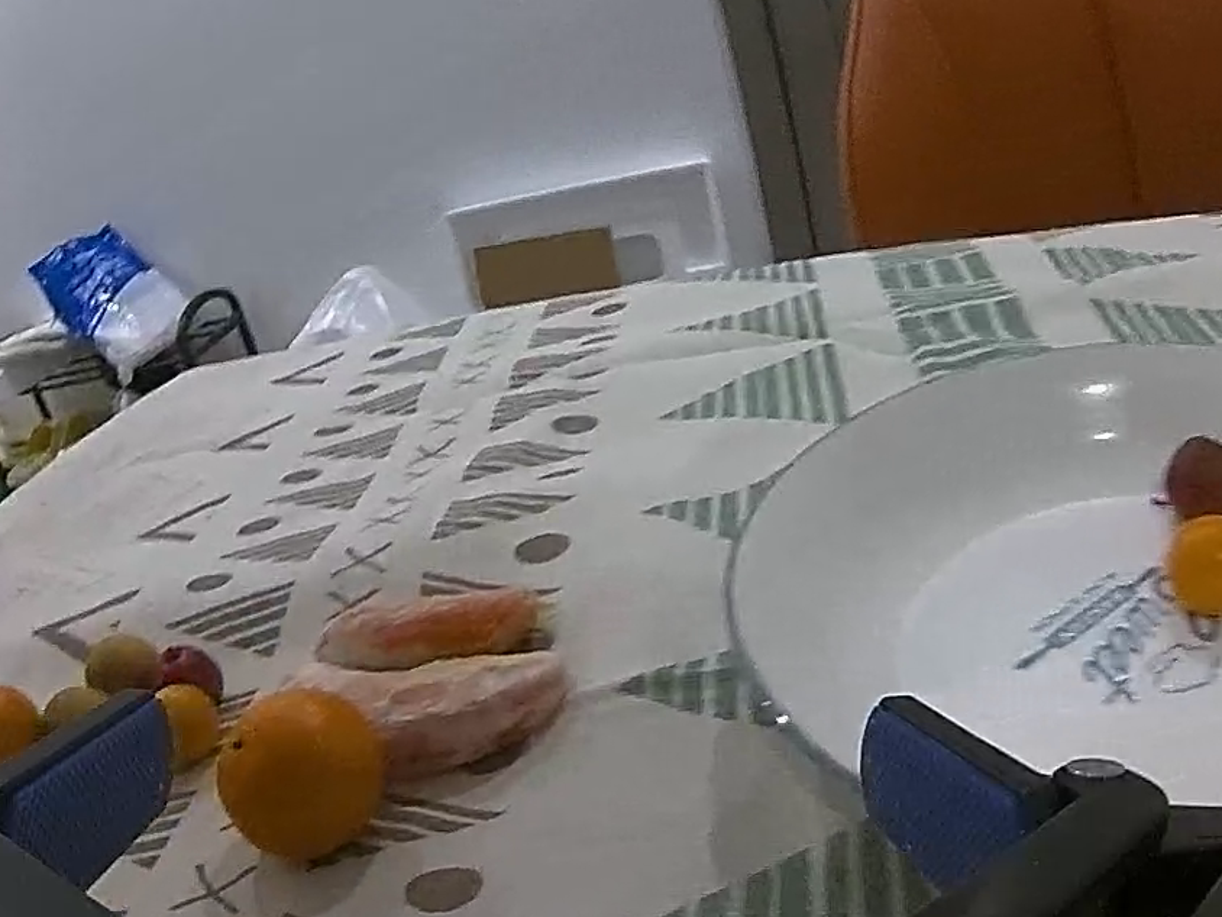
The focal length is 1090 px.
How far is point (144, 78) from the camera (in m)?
1.873
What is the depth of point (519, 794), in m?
0.254
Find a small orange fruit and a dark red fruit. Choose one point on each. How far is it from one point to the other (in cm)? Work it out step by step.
Small orange fruit: at (300, 777), depth: about 23.9 cm
Dark red fruit: at (1201, 475), depth: about 25.0 cm
Gap in the image plane: about 24.5 cm
Depth gap = 25.0 - 23.9 = 1.1 cm
Straight-line distance = sqrt(gap in the image plane^2 + depth gap^2) = sqrt(24.5^2 + 1.1^2) = 24.5 cm
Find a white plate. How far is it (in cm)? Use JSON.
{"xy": [967, 548], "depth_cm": 27.9}
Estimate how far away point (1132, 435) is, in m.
0.282
